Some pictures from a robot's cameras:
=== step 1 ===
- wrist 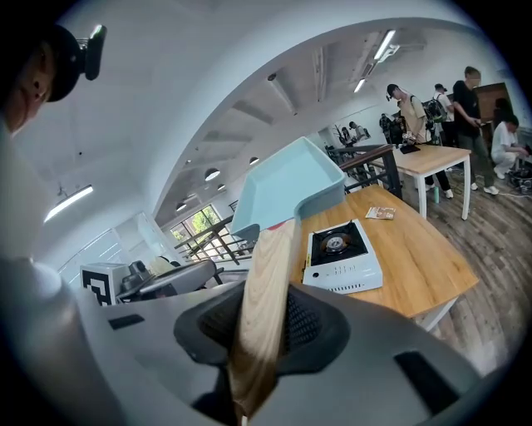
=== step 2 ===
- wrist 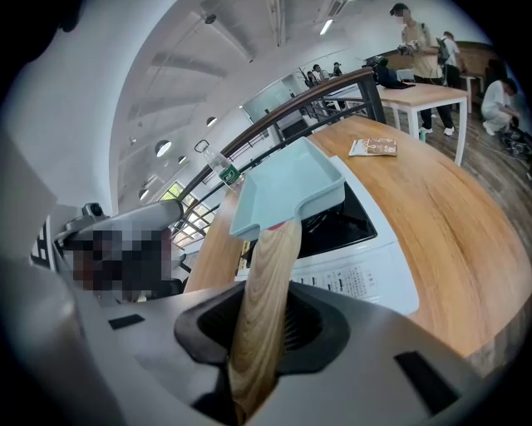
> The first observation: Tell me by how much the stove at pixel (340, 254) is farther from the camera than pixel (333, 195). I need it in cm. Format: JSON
{"estimate_cm": 30}
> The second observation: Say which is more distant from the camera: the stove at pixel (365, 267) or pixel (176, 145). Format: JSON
{"estimate": "pixel (176, 145)"}
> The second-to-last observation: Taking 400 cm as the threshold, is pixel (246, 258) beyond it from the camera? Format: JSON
{"estimate": false}
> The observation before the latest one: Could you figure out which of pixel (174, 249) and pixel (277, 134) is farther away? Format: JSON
{"estimate": "pixel (277, 134)"}
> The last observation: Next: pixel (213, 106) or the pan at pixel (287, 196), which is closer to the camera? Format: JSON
{"estimate": "pan at pixel (287, 196)"}
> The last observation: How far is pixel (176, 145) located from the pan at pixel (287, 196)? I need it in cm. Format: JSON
{"estimate_cm": 620}
